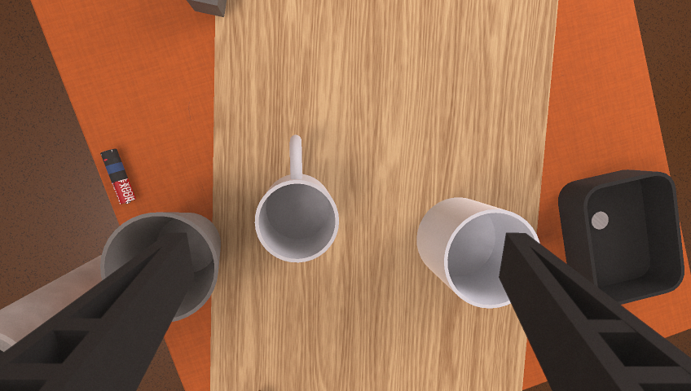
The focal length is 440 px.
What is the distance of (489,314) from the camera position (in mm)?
468

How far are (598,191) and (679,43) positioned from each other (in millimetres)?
1288

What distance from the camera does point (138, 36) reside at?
402 mm

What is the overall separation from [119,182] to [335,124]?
0.680ft

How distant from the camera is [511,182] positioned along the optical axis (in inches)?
17.89

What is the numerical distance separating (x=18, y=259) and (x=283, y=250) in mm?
1238

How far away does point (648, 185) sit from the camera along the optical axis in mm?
457

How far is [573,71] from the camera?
449 mm

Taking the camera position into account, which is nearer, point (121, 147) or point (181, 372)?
point (121, 147)

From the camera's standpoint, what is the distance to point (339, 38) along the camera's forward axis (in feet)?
1.38

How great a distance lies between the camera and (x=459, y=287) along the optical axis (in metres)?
0.41

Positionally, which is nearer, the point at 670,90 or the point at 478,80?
the point at 478,80

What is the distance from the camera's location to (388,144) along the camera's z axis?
437 mm

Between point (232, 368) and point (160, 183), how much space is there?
0.654 ft

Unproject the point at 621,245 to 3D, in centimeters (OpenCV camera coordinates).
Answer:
(29.7, 5.4, 47.2)

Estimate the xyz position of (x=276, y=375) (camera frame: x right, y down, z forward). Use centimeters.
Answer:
(-7.1, 18.6, 45.1)

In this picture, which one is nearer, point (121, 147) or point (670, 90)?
point (121, 147)
